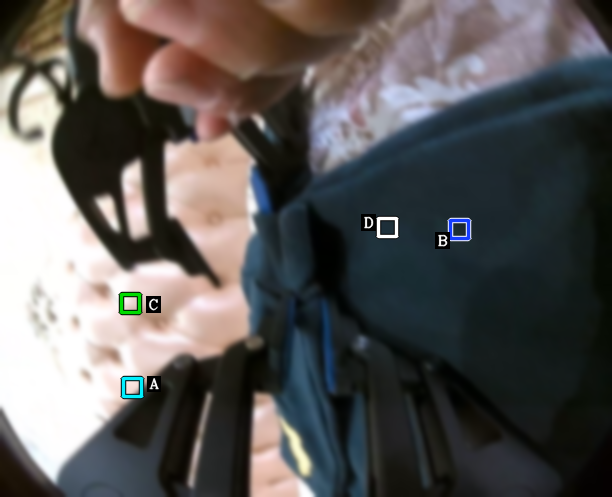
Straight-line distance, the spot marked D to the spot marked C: 45.8 centimetres.
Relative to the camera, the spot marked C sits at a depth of 34.0 centimetres.
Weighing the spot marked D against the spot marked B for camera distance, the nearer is the spot marked B.
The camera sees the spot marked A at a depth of 30.0 centimetres.
